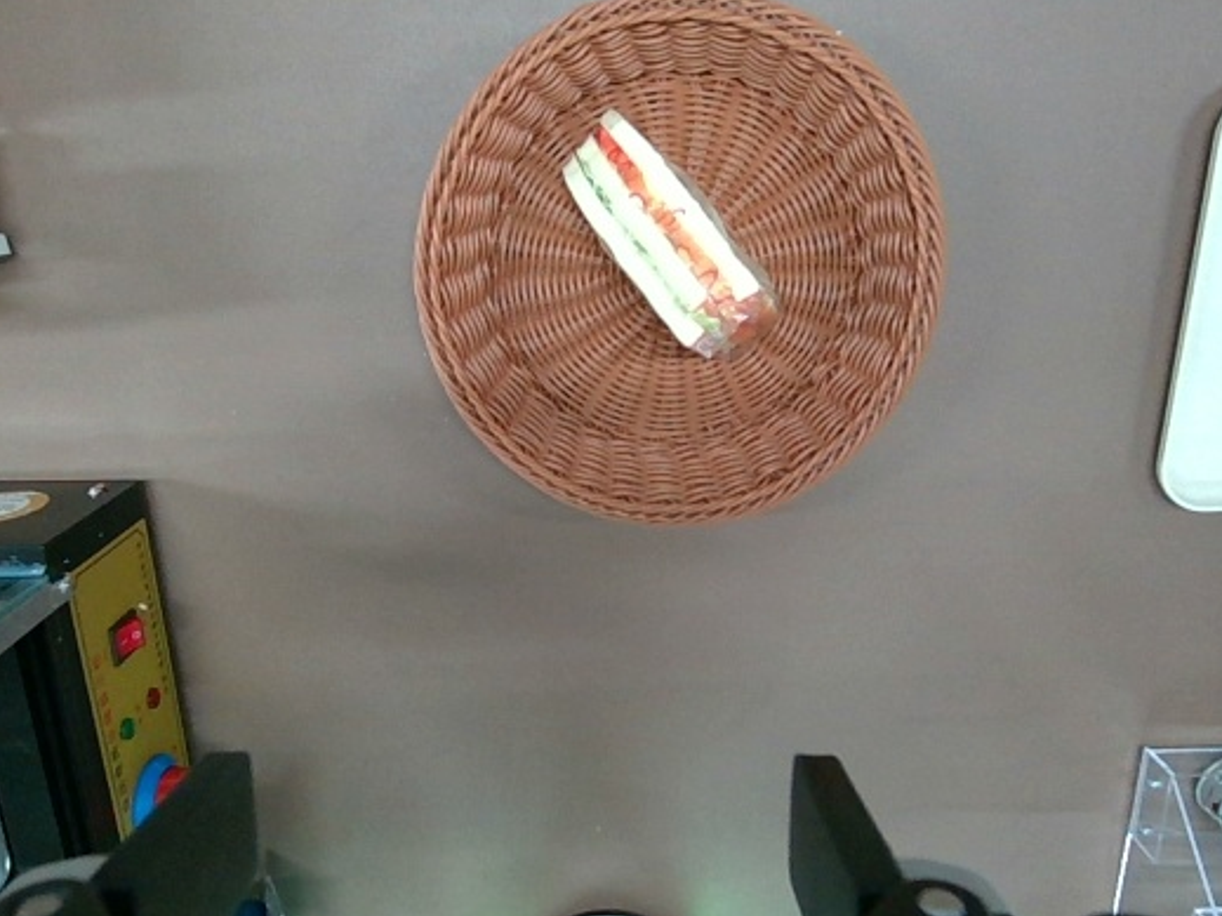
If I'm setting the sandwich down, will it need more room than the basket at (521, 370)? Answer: no
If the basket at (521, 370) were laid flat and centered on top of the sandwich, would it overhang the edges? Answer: yes
